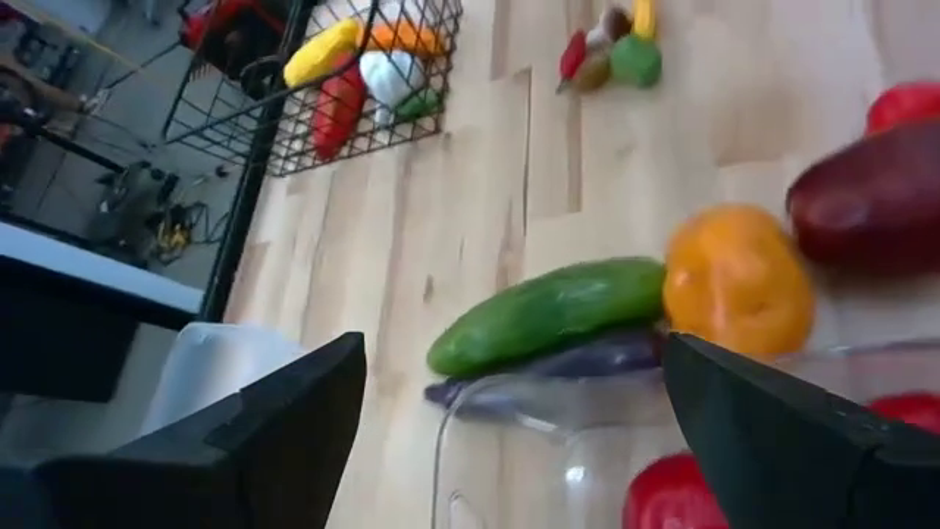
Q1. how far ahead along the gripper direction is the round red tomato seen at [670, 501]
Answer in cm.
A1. Around 5.5 cm forward.

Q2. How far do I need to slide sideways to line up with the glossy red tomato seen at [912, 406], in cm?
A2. From here, 14.3 cm to the right.

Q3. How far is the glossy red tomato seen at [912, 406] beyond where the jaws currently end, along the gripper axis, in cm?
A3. Looks like 4.3 cm.

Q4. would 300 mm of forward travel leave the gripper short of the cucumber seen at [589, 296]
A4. no

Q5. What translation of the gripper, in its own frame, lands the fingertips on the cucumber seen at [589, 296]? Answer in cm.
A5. Using the gripper's own axes, the move from the fingertips to the cucumber seen at [589, 296] is 5.6 cm to the right, 5.3 cm down and 15.6 cm forward.

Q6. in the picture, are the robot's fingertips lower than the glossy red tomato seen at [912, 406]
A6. No.

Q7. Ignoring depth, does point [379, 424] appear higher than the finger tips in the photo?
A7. No.

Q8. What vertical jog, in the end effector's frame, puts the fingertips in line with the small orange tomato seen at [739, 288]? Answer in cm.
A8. The up/down offset of the small orange tomato seen at [739, 288] from the tool axis, in the end effector's frame, is 2.5 cm down.

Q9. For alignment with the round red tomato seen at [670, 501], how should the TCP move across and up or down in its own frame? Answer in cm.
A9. In the tool frame, pointing the fingers straight at the round red tomato seen at [670, 501] calls for a shift of 7.1 cm to the right and 10.2 cm down.

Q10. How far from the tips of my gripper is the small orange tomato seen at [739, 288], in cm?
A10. 14.8 cm away.

